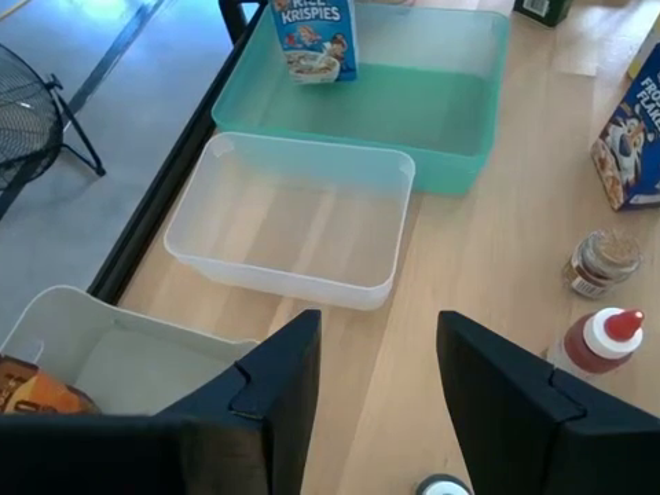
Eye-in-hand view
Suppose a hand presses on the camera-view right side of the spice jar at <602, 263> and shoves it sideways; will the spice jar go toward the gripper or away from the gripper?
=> Toward the gripper
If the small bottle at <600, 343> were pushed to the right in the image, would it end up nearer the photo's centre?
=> No
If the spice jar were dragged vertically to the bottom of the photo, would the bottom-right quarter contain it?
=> Yes
